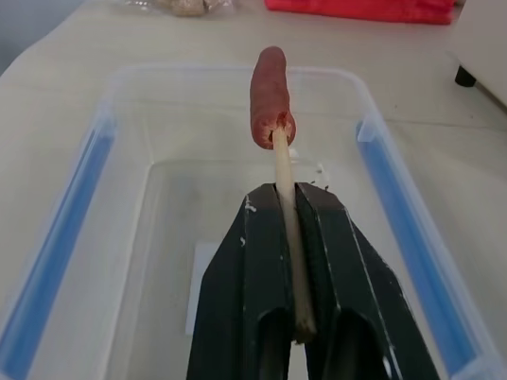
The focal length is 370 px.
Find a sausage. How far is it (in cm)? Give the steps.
Location: (270, 96)
Opposite edges: (250, 100), (288, 95)
Span in the image = √((288 - 250)² + (100 - 95)²) = 38 px
Real span ≈ 1.4 cm
Depth = focal length × real span / span in the image = 370 × 1.4 / 38 = 13.6 cm
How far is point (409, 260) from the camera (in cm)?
19.2
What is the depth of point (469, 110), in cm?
31.3
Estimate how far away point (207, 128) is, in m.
0.241
